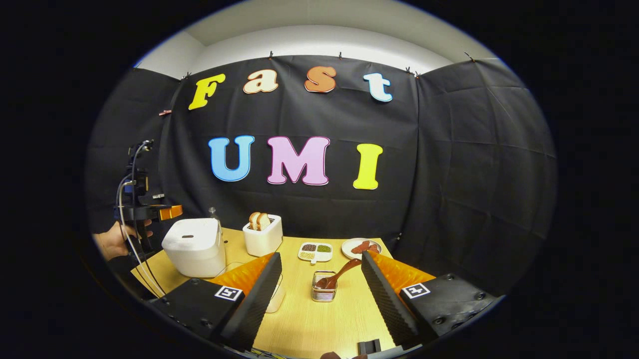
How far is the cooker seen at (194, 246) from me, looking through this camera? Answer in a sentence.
In this image, the depth of the cooker seen at (194, 246) is roughly 14.5 inches.
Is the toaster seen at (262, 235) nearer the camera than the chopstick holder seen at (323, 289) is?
no
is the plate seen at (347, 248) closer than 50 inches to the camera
yes
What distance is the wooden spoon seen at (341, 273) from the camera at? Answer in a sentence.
In camera coordinates, the wooden spoon seen at (341, 273) has a depth of 15.6 inches.
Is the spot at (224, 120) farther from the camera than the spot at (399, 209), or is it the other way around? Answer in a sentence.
Of the spot at (224, 120) and the spot at (399, 209), the one with the larger depth is the spot at (399, 209).
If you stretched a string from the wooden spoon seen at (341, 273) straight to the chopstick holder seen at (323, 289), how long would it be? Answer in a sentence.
Measured in 3D, the distance from the wooden spoon seen at (341, 273) to the chopstick holder seen at (323, 289) is 3.2 inches.
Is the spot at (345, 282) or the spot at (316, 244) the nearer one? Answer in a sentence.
Between the spot at (345, 282) and the spot at (316, 244), the one more in the foreground is the spot at (345, 282).
